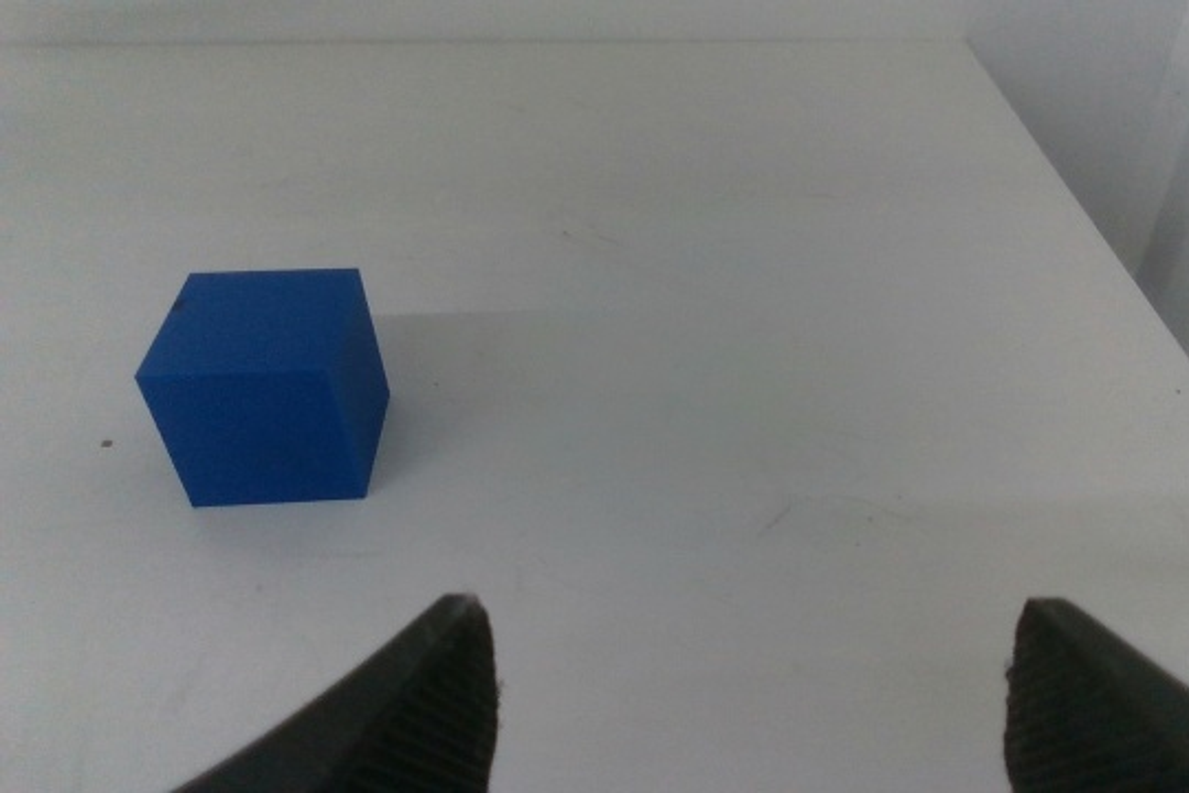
I'm about to grab the blue cube. How wide is it?
7.3 centimeters.
What's the distance from my viewpoint to the blue cube?
27.4 centimeters.
